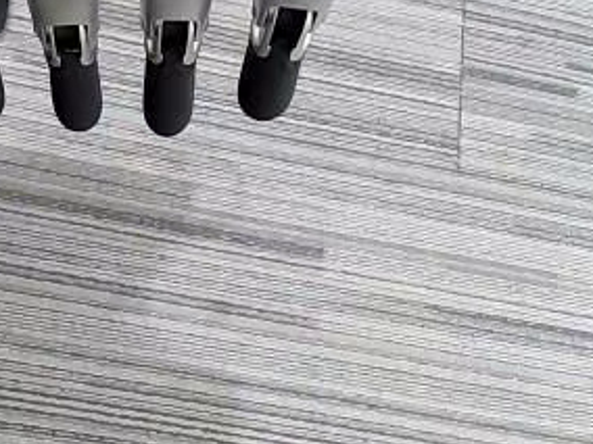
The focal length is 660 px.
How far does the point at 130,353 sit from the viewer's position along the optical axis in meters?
0.52

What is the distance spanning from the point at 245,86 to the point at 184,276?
1.263 ft

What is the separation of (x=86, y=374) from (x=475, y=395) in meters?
0.34

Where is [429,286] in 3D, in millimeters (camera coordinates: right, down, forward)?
(115, 60, 641)

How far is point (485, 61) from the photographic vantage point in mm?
738

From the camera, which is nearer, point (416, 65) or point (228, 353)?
point (228, 353)

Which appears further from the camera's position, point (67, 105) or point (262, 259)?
point (262, 259)

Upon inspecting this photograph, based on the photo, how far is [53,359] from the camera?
49.6 centimetres

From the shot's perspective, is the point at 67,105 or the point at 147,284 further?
the point at 147,284

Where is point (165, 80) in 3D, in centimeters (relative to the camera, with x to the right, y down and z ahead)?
(-3.5, -3.9, 18.0)

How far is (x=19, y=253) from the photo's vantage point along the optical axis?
51.2 cm

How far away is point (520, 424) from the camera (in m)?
0.63

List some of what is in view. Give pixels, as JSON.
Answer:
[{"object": "grey striped carpet floor", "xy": [429, 374]}]

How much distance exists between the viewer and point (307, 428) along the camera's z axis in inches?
22.02

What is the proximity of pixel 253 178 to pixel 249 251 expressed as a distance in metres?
0.07

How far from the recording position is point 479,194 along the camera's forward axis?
68.9 cm

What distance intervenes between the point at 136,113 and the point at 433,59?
303mm

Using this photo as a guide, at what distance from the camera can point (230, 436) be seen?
20.98 inches
